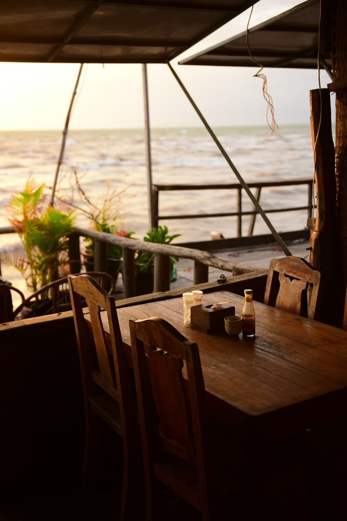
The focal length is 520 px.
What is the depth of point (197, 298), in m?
2.553
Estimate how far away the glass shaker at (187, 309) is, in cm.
251.4
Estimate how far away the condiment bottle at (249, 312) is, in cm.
231.4
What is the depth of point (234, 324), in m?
2.330
